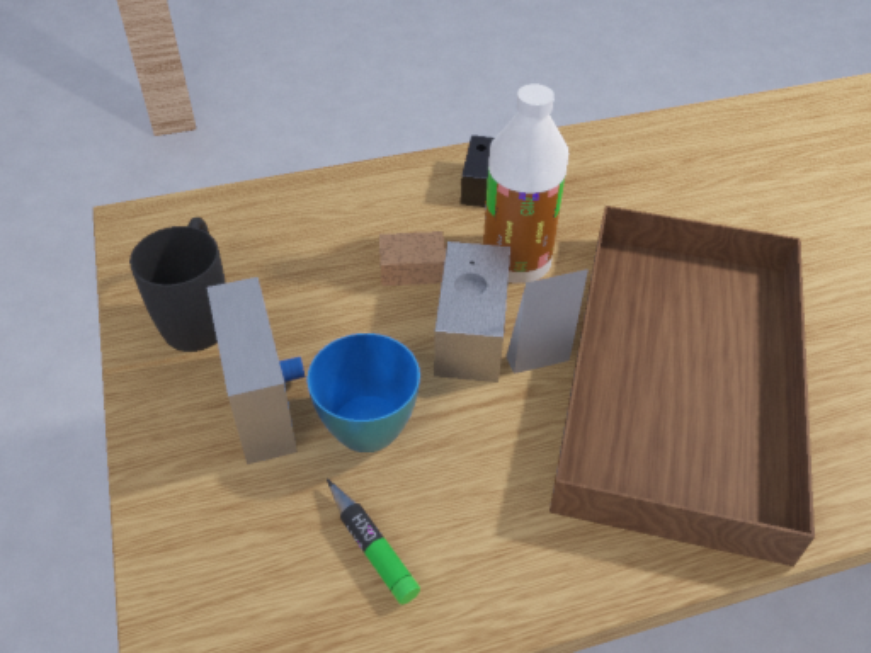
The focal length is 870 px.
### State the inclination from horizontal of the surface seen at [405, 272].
89 deg.

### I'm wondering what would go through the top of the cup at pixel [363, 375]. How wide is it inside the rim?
84 millimeters.

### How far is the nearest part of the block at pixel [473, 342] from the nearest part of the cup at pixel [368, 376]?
33 millimeters.

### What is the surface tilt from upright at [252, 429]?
0 deg.

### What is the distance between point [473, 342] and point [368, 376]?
94 millimeters.

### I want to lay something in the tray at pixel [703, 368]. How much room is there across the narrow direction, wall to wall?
180 millimeters.

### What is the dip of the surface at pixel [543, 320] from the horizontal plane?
90 deg.

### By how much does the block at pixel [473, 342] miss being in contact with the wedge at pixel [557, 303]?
5 millimeters.

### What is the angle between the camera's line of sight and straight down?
41 deg.

